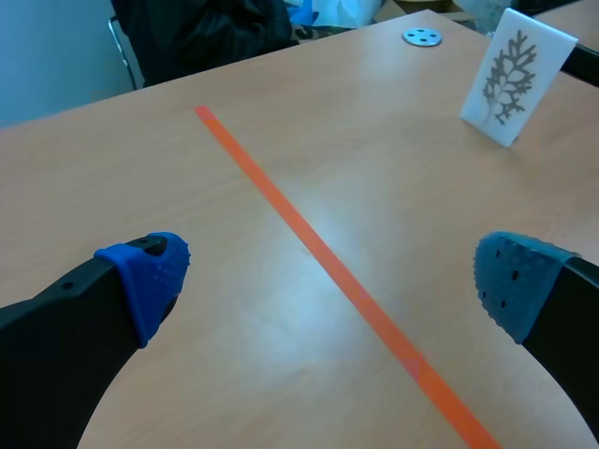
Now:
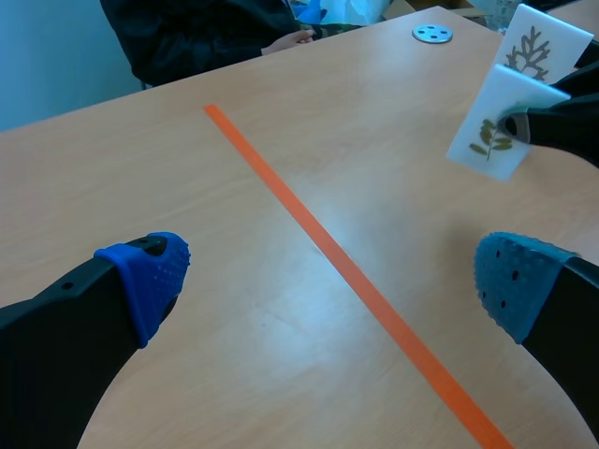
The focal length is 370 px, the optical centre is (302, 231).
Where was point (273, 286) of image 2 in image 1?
[263, 288]
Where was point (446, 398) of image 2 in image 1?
[435, 399]
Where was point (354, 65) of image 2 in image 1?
[345, 68]
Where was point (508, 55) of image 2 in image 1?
[496, 59]
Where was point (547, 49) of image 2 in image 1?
[533, 52]
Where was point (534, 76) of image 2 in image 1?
[521, 79]
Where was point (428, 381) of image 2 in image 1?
[417, 382]
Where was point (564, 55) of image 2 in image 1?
[550, 59]
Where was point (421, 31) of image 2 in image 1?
[411, 34]
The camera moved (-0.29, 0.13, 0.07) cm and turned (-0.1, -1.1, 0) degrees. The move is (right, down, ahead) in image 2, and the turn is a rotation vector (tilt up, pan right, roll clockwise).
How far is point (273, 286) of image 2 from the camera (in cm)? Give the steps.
In image 1: (263, 288)
Lens distortion: small
Without the rotation = (263, 288) rotated by (0.1, 1.1, 0) degrees = (270, 287)
Shift in x = 270 - 273 = -3 px, too small to triangulate
Estimated depth ≈ 35.5 cm
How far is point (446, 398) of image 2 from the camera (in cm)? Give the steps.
In image 1: (435, 399)
Lens distortion: small
Without the rotation = (435, 399) rotated by (0.1, 1.1, 0) degrees = (443, 399)
Shift in x = 443 - 446 = -3 px, too small to triangulate
Estimated depth ≈ 29.5 cm
